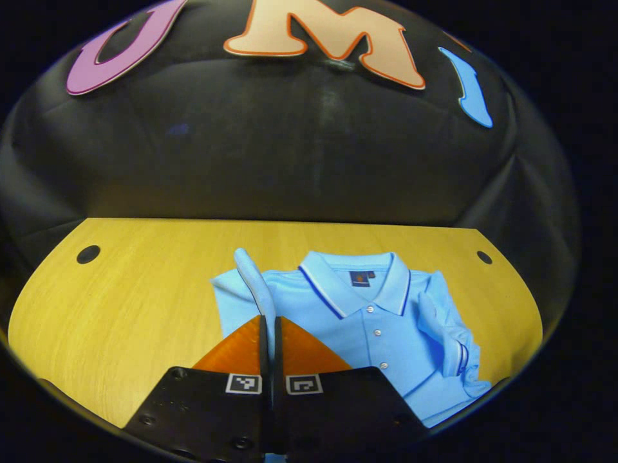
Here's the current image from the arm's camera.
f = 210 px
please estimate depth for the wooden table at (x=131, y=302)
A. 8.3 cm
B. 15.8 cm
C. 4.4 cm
B

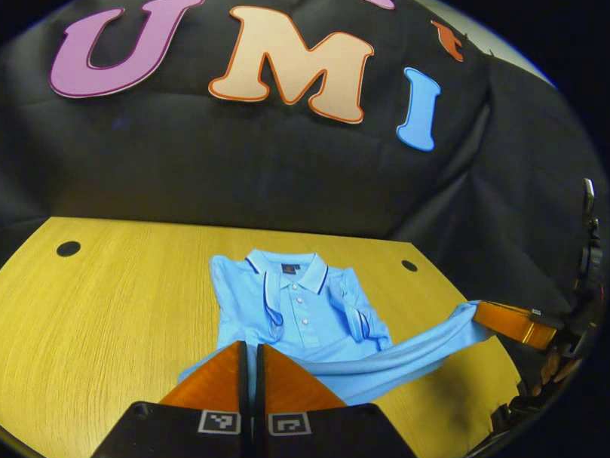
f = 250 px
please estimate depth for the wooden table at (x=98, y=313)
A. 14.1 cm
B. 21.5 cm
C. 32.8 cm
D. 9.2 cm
B

